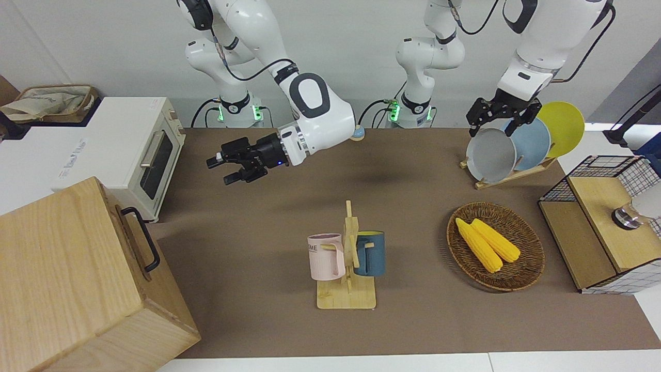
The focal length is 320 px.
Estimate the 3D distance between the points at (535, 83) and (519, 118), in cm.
15.3
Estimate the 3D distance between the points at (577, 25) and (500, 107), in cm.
20.4
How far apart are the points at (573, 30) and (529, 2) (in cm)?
9.5
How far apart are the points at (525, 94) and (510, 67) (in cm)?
6.4
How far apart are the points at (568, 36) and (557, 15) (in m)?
0.042
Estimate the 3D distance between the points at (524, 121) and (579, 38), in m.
0.233
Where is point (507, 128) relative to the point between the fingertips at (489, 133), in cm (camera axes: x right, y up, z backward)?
4.3, 1.1, 0.4
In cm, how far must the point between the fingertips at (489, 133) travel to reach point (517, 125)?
6.1
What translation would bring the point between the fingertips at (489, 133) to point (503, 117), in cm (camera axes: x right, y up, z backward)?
0.3, 2.7, 6.0
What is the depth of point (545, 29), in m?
0.545
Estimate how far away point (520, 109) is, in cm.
71.0
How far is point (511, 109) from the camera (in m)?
0.708
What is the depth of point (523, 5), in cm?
57.8
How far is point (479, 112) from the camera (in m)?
0.709
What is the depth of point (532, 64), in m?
0.589
